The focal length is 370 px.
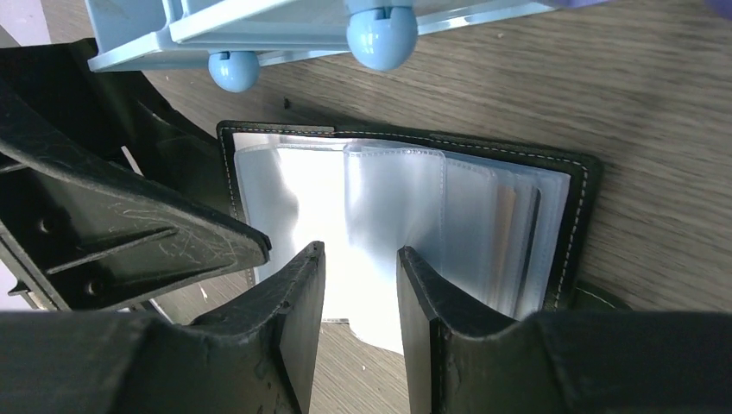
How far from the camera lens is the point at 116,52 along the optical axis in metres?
0.116

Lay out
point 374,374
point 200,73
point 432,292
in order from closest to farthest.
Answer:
point 432,292 → point 374,374 → point 200,73

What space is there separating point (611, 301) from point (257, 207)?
0.465 ft

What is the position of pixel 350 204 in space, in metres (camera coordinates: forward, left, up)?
(0.150, 0.007, 0.001)

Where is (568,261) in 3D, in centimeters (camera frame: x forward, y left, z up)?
(11.6, -6.3, -1.7)

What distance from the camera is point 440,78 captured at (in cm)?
13.3

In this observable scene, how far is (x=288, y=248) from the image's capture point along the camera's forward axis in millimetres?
173

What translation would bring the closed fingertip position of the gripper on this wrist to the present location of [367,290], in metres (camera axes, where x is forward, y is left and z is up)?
(0.011, -0.003, -0.018)

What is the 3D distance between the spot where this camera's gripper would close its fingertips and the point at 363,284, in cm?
1.9

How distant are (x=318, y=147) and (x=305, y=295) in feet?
0.237

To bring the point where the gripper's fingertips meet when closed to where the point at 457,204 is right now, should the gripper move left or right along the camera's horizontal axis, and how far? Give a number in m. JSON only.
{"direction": "right", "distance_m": 0.035}

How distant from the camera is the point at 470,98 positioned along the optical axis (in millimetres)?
128

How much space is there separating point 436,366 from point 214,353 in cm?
3.7

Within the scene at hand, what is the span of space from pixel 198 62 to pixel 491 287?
146 mm

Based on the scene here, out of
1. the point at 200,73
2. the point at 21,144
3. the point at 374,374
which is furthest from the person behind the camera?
the point at 200,73

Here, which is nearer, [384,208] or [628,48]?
[628,48]

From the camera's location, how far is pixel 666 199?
10.0 cm

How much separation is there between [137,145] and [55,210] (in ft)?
0.173

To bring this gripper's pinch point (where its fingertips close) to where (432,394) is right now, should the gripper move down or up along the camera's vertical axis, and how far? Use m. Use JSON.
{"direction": "down", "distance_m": 0.017}

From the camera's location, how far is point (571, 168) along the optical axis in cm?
10.9

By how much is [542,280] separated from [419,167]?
0.185 feet

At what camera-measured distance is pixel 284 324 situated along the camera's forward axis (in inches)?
2.86

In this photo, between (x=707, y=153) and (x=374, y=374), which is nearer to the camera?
(x=707, y=153)

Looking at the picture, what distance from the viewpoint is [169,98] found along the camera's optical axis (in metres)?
0.275

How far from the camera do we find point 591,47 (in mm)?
101

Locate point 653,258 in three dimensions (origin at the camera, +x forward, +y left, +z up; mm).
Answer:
(106, -82, -14)

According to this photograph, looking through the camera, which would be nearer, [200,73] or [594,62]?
[594,62]
